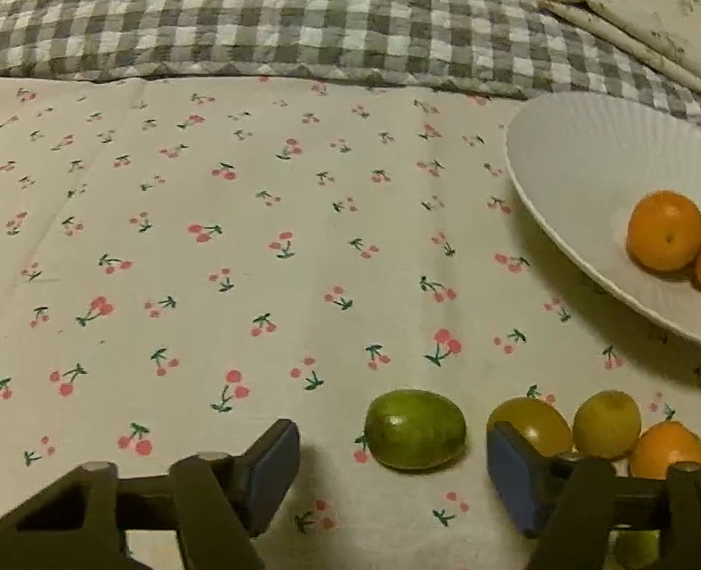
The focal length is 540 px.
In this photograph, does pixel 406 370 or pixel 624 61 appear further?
pixel 624 61

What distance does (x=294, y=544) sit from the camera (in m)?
0.157

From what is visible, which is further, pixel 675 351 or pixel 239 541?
pixel 675 351

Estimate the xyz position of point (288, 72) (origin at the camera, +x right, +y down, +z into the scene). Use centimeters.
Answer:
(-4.6, -15.0, 35.5)

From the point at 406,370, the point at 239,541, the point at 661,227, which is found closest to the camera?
the point at 239,541

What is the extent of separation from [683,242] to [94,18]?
0.429 meters

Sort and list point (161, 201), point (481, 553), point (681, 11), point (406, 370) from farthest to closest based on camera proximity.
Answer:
1. point (681, 11)
2. point (161, 201)
3. point (406, 370)
4. point (481, 553)

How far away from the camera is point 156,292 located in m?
0.228

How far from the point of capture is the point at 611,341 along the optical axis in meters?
0.223

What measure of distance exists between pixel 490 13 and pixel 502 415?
33.3 cm

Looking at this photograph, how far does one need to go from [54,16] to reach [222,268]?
0.298 m

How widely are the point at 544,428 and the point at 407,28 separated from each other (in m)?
0.304

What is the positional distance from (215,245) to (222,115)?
12.6 centimetres

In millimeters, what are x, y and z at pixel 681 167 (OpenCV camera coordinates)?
(217, -81, 299)

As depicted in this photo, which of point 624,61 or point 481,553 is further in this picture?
point 624,61

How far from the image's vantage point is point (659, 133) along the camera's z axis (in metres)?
0.308

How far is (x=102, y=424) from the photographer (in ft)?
0.598

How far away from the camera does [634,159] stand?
302mm

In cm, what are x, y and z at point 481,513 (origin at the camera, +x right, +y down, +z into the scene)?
(4.4, 7.9, 16.8)

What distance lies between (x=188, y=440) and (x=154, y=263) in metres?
0.095

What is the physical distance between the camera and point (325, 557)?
15.5 centimetres

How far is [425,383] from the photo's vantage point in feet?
0.670

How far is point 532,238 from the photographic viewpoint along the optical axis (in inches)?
10.52
